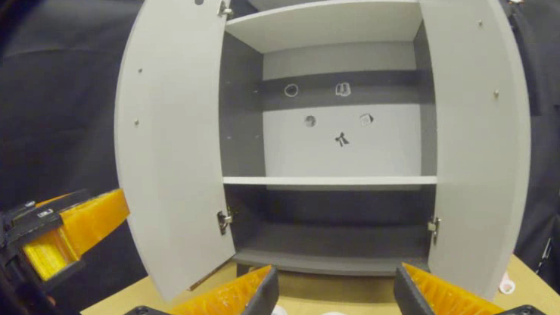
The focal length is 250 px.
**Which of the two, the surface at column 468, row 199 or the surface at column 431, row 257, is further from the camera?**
surface at column 431, row 257

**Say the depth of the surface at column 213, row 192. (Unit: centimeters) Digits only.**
52.5

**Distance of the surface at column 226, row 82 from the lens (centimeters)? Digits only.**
58.0

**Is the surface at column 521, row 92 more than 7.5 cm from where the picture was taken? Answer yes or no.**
Yes

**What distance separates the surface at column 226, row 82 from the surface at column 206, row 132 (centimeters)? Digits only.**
16.5

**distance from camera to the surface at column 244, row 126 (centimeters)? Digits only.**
67.6

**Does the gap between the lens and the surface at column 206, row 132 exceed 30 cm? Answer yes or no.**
Yes

